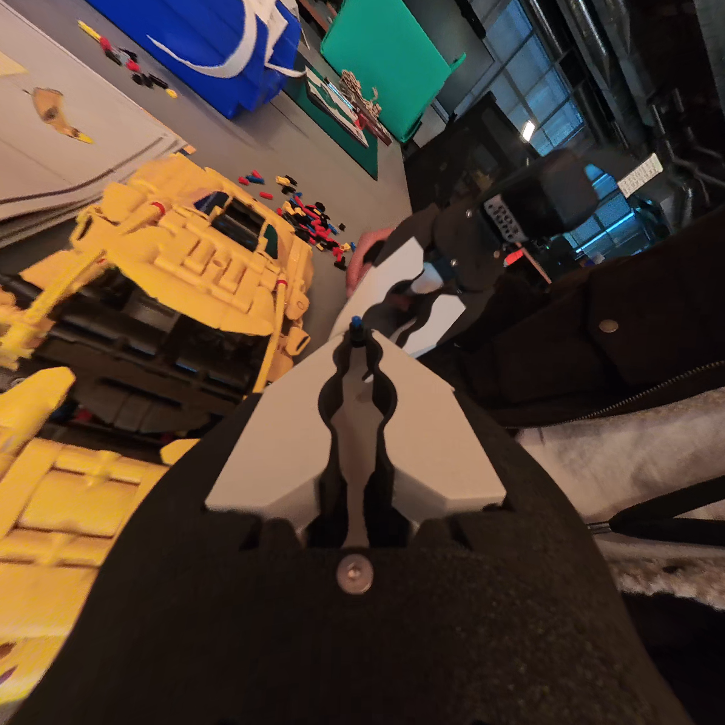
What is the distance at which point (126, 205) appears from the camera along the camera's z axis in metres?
0.151

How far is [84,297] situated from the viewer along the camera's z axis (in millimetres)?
124

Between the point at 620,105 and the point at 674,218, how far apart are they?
1.964m

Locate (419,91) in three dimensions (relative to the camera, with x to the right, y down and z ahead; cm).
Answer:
(19.8, -94.7, 106.2)

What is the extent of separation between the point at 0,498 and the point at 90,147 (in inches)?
9.63

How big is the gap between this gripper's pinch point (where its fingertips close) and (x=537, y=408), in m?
0.255

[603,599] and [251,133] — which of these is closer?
[603,599]

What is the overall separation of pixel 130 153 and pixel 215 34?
0.617 feet

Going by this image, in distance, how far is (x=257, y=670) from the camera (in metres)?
0.040

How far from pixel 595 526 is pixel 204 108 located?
22.13 inches

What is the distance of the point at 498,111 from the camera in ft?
3.638

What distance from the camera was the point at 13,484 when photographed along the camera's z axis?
0.086 meters

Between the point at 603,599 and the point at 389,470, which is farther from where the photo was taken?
the point at 389,470

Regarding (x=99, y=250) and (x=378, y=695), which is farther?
(x=99, y=250)

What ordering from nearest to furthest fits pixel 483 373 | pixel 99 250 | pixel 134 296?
pixel 99 250
pixel 134 296
pixel 483 373

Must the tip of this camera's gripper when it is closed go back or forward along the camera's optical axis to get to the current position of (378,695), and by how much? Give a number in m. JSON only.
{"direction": "back", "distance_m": 0.114}

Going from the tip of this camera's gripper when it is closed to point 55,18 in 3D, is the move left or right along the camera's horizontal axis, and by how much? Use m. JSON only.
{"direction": "left", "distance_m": 0.261}

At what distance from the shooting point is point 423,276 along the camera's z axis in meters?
0.261

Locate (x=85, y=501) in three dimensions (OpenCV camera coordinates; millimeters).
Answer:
(-86, 43, 95)

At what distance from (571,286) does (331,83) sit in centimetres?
92.0

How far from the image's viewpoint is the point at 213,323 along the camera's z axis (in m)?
0.128

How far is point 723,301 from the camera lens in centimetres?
23.9

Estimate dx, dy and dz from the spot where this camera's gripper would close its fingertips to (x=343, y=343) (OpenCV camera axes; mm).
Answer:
(-8, 7, -32)

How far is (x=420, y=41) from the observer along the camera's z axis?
3.183 ft

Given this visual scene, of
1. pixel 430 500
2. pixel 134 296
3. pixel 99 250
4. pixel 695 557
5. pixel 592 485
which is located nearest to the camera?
pixel 430 500

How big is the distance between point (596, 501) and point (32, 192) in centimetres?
45.3

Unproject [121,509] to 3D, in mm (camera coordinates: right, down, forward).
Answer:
(-79, 48, 99)
